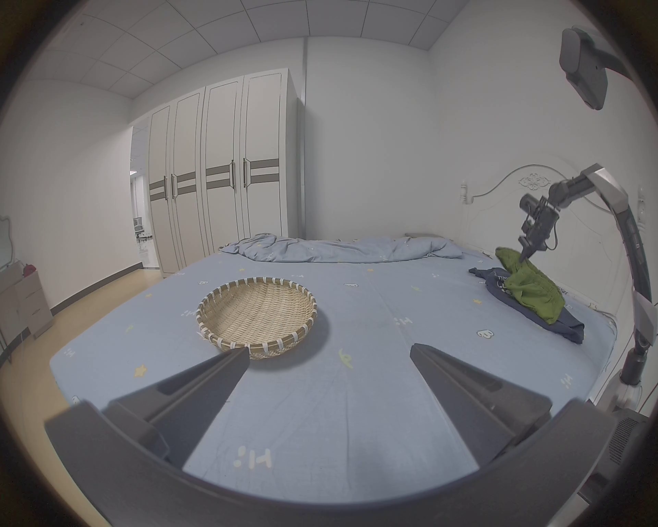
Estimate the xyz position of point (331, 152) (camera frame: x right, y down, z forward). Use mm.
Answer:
(26, -1151, 1667)

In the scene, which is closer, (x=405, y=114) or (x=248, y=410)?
(x=248, y=410)

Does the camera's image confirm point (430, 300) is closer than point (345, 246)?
Yes

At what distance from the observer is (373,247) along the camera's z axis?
3.306 ft

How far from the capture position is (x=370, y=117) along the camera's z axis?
1.52 m

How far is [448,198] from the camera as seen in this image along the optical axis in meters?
1.58

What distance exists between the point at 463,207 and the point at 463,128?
739 millimetres

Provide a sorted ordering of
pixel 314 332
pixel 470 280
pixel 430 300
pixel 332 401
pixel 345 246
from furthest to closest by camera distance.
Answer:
pixel 345 246
pixel 470 280
pixel 430 300
pixel 314 332
pixel 332 401

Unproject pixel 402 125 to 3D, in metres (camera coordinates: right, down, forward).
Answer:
(0.793, -1.489, 1.535)

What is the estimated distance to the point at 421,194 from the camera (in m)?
1.79

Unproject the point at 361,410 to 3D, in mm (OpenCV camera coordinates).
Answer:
(50, 230, 224)

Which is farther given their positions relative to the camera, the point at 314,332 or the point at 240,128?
the point at 240,128

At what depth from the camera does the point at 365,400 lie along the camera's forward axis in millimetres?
243

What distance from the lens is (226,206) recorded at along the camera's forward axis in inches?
53.45

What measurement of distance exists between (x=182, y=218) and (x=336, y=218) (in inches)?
62.01

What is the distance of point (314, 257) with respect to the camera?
0.93 meters

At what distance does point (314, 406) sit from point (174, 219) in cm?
199.2

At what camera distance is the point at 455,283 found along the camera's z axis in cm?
65.4

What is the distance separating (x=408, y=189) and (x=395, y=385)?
1976 millimetres

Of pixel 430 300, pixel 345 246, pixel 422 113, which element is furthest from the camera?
pixel 422 113

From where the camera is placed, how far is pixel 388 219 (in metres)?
1.88

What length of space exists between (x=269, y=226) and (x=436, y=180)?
6.113ft

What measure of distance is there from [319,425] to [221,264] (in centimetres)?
92.8
